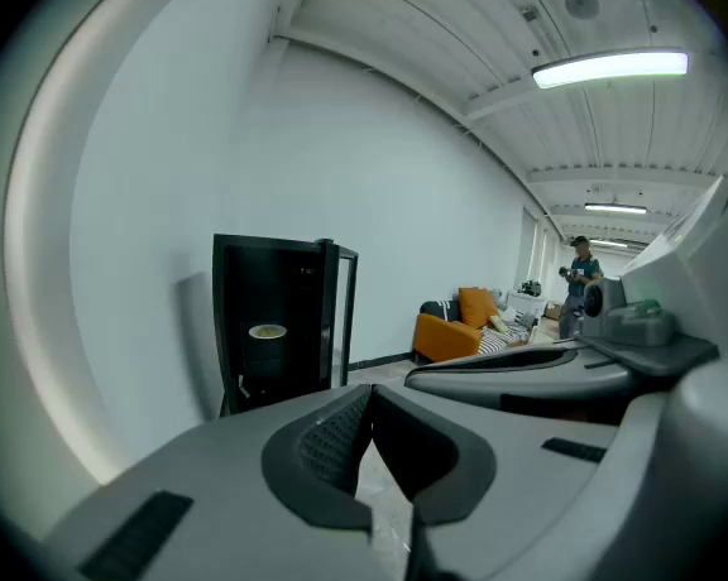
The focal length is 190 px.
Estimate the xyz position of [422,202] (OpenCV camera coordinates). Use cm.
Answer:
(54.9, -83.4, 166.7)

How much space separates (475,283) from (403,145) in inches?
72.20

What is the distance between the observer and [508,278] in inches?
107.68

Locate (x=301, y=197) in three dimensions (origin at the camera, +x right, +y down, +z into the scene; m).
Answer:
(-0.431, -0.638, 1.211)

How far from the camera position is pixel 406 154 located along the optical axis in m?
1.502

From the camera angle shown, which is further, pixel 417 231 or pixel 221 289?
pixel 417 231

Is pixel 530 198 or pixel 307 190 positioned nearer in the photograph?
pixel 307 190

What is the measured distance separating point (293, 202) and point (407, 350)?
1720 millimetres

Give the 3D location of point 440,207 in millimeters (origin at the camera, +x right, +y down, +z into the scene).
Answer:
(771, -848, 1774)

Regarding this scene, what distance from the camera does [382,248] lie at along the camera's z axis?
5.128ft

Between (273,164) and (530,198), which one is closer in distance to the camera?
(273,164)

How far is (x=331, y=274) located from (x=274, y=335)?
35.8 cm

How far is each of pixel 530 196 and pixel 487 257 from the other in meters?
2.213

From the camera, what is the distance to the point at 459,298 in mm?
2058

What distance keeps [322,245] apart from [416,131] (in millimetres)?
1736

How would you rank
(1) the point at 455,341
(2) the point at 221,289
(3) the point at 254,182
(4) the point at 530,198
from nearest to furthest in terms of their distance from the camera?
1. (2) the point at 221,289
2. (3) the point at 254,182
3. (1) the point at 455,341
4. (4) the point at 530,198

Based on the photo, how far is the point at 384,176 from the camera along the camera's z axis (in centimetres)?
145.2

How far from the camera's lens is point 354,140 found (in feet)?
4.204

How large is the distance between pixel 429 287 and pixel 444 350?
0.648 meters

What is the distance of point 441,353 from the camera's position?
166.5 centimetres

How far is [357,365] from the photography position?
167.0 cm

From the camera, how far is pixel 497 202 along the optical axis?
2259 mm

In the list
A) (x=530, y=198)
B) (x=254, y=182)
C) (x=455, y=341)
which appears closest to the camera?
(x=254, y=182)
